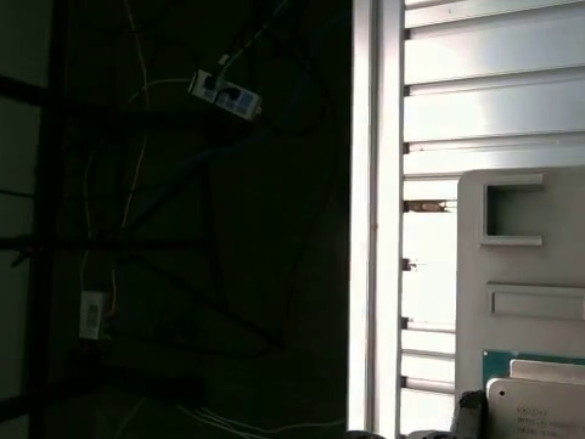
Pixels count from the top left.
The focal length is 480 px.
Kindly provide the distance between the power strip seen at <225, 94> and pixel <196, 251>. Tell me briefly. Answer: 0.44m
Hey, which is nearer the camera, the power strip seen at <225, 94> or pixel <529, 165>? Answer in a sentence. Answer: The nearer one is pixel <529, 165>.
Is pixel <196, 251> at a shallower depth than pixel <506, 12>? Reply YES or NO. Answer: NO
